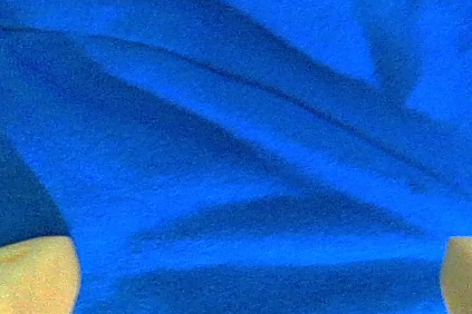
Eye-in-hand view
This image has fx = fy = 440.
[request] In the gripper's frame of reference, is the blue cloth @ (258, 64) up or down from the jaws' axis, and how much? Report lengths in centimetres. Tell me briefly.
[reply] You'd move 3.4 centimetres up.
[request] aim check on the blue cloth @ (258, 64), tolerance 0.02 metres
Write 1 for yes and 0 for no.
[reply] 0
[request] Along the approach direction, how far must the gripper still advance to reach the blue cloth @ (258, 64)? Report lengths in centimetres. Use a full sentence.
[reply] For the fingertips to be even with the blue cloth @ (258, 64), the arm must advance 2.8 centimetres.
